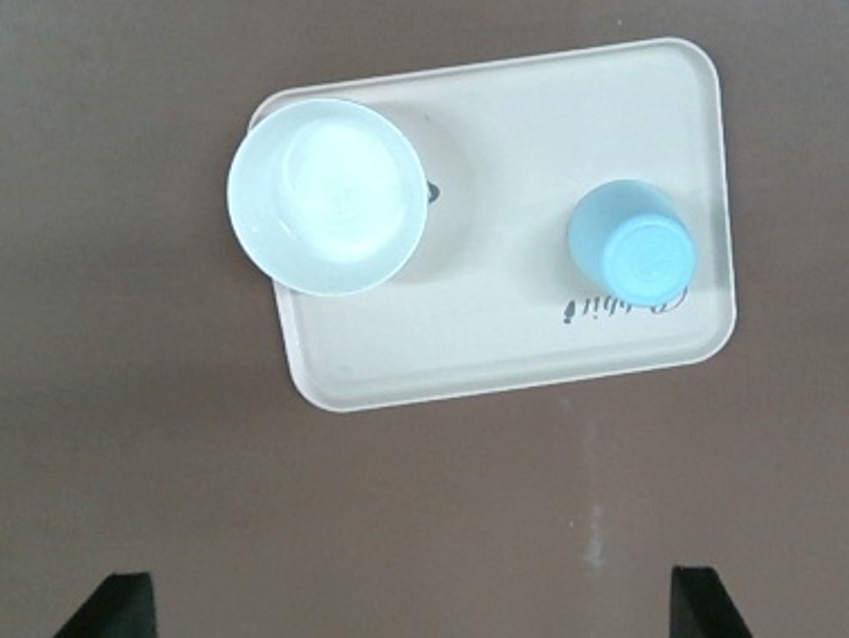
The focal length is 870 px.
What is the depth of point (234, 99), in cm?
56.3
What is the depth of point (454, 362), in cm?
60.4
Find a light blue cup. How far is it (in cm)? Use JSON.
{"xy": [632, 245], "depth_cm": 50.0}
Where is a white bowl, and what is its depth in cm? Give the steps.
Pixel: (326, 201)
Edges: (227, 197), (425, 197)
Apparent size = 425 - 227 = 198 px
Physical size: about 11.8 cm
Distance from the camera = focal length * physical size / apparent size = 870 * 11.8 / 198 = 51.8 cm
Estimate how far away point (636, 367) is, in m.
0.608
